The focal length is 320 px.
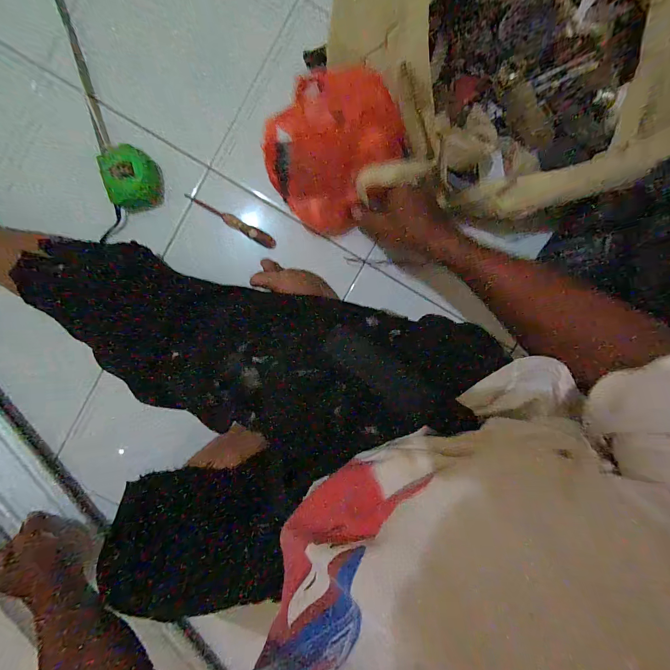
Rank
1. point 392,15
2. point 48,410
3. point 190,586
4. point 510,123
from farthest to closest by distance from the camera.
point 48,410 > point 510,123 > point 190,586 > point 392,15

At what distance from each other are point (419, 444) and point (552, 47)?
1.896ft

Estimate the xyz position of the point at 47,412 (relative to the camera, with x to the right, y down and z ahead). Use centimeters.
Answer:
(-53.7, 14.5, 59.3)

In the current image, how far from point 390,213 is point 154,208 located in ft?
1.267

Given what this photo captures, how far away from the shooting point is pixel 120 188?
496 mm

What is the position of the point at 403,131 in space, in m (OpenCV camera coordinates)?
(0.094, -0.279, 0.436)

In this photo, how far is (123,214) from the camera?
512 mm

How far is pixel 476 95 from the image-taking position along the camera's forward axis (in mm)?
462

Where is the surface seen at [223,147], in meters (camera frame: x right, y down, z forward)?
(-0.183, -0.308, 0.523)

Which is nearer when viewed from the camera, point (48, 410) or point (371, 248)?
point (371, 248)

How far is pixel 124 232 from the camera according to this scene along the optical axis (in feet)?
1.688

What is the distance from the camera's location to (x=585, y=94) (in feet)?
1.543

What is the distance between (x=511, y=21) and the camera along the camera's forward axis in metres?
0.435

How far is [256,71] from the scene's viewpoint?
0.514 m

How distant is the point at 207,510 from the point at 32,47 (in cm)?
78.8

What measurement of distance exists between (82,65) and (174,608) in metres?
0.819

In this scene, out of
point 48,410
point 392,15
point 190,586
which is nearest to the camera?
point 392,15

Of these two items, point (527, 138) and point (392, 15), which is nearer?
point (392, 15)

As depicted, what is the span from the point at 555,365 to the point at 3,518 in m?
0.811

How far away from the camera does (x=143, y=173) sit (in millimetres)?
504

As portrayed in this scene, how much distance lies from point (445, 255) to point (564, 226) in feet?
0.504

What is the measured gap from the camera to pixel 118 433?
0.621 meters

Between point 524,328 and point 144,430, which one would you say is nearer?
point 524,328
